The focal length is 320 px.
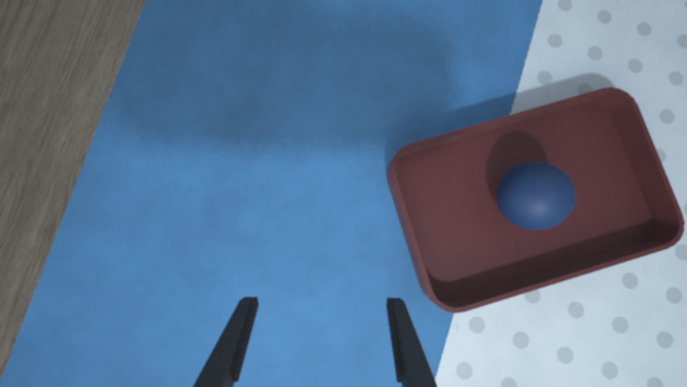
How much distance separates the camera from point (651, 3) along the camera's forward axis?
24.1cm

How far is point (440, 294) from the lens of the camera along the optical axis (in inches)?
8.41

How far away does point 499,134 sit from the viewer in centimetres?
22.6

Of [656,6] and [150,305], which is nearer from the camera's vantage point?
[150,305]

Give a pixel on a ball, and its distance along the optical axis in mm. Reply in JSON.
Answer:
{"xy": [535, 196], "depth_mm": 181}

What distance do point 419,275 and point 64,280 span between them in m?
0.241

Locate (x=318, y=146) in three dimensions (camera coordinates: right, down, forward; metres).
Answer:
(-0.018, -0.034, 0.229)

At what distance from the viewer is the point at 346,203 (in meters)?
0.224

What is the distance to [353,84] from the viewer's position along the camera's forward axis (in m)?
0.234

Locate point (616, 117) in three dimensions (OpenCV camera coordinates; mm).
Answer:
(194, -54, 225)

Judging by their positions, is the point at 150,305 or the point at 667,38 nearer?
the point at 150,305

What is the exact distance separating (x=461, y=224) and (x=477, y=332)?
0.241 ft

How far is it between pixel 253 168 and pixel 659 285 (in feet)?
0.963

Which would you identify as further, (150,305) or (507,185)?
(150,305)

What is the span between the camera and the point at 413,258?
209 millimetres

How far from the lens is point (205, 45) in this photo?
0.237 metres

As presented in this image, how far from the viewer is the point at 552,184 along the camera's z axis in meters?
0.179

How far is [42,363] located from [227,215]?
0.154 metres

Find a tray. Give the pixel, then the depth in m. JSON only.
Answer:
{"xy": [511, 256], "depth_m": 0.217}
